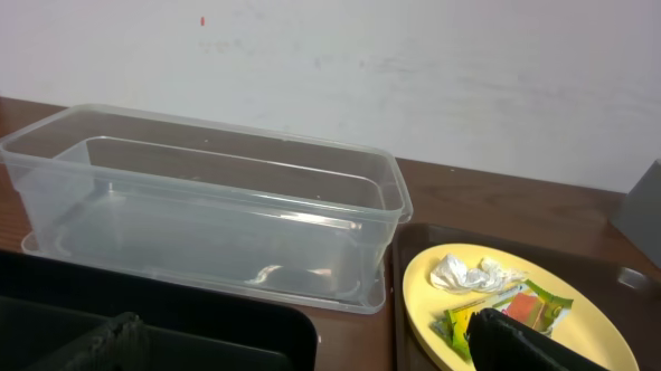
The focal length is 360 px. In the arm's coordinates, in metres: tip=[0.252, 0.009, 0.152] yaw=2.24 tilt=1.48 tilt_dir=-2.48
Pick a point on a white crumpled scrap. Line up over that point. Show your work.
White crumpled scrap: pixel (477, 272)
Spot straight below the gripper: below the image
Error right in the image ≈ 0.186 m
Error up in the image ≈ 0.197 m
Image right, in the arm's axes = (cos(yaw), sin(yaw)) = (cos(2.24), sin(2.24)) = (-0.620, 0.784)
Image up, in the arm's axes = (-sin(yaw), cos(yaw)) = (-0.784, -0.620)
Move = error right × image right + error up × image up = 0.186 × (-0.620, 0.784) + 0.197 × (-0.784, -0.620) = (-0.270, 0.024) m
Target = tip + move = (0.252, 0.009) + (-0.270, 0.024) = (-0.018, 0.033) m
Length of the move = √((-0.270)² + 0.024²) = 0.271 m
Lined up before the move (within 0.02 m)? 0.271 ≥ 0.02, so no
